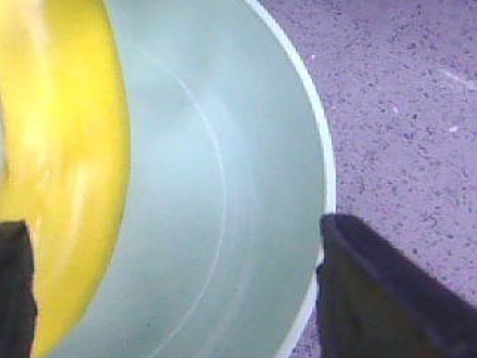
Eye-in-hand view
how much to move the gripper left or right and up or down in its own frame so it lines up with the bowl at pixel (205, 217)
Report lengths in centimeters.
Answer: 1.4 cm right, 7.6 cm down
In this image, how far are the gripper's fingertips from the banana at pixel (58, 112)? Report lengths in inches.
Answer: approximately 2.9 in
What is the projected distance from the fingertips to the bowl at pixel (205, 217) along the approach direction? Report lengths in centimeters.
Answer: approximately 15.9 cm
